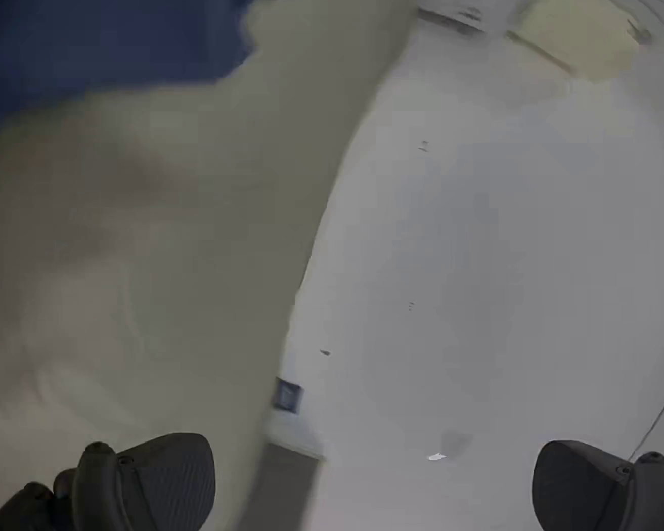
The spot at pixel (365,175) — depth? Answer in cm.
~113.8 centimeters
What's the z-distance of the spot at pixel (162,312) from the camera? Answer in cm.
~35.1 centimeters
Which object, the spot at pixel (176,318) or the spot at pixel (544,187), has more distance to the camera?
the spot at pixel (544,187)
